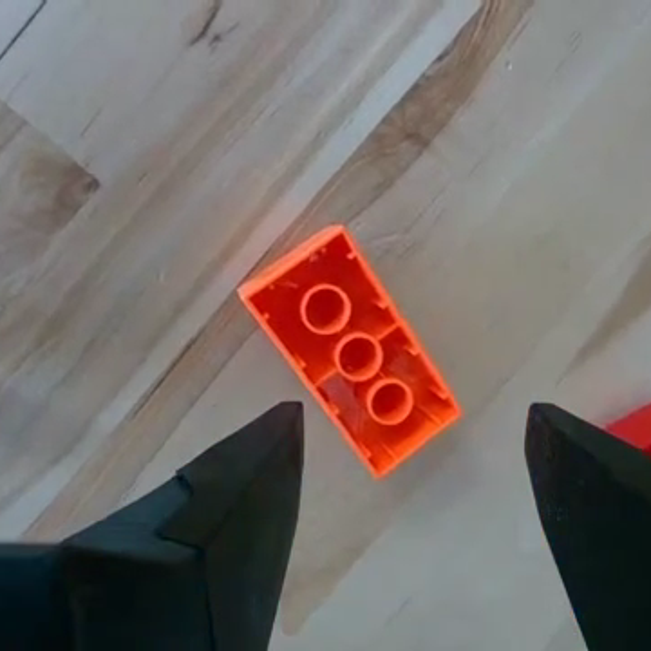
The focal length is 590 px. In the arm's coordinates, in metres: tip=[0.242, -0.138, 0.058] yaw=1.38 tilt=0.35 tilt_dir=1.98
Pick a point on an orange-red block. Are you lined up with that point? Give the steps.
Orange-red block: at (317, 299)
Spot straight below the gripper: (353, 372)
Gap right in the image ≈ -0.009 m
Gap up in the image ≈ 0.021 m
Image right, in the arm's axes = (cos(yaw), sin(yaw)) = (cos(1.38), sin(1.38)) = (0.190, 0.982)
Image up, in the arm's axes = (-sin(yaw), cos(yaw)) = (-0.982, 0.190)
Move = gap right * image right + gap up * image up = -0.009 * (0.190, 0.982) + 0.021 * (-0.982, 0.190) = (-0.022, -0.005) m
Target = tip + move = (0.242, -0.138) + (-0.022, -0.005) = (0.220, -0.143) m
Distance to move = sqrt((-0.022)^2 + (-0.005)^2) = 0.023 m
Lined up (within 0.02 m)? 0.023 >= 0.02, so no
